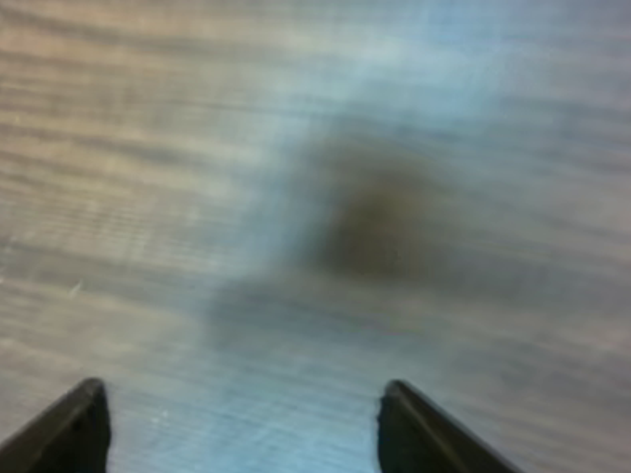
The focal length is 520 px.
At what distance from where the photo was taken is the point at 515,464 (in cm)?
14.2

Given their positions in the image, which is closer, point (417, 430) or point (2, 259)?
point (417, 430)

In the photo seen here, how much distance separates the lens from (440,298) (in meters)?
0.139

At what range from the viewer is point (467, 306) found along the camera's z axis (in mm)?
138

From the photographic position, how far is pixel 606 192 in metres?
0.132

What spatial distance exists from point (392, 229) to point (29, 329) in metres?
0.113

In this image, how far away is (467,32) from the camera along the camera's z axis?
130mm

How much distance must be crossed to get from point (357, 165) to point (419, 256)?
0.028m

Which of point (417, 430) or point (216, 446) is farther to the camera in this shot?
point (216, 446)

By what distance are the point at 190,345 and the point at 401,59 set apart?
96mm

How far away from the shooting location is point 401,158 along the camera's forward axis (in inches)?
5.32

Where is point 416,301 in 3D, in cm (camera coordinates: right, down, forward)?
(2.5, 1.7, 13.9)

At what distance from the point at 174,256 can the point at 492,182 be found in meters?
0.085

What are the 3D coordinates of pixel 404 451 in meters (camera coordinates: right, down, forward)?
(0.014, 0.034, 0.085)

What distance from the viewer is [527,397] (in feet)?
0.459

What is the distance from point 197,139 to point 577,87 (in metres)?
0.094

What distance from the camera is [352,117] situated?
0.135m

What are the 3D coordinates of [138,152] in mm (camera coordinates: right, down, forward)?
(-50, -24, 140)

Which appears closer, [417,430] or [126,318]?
[417,430]

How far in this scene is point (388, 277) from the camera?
13.9cm

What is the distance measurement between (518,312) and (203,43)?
10.7 centimetres
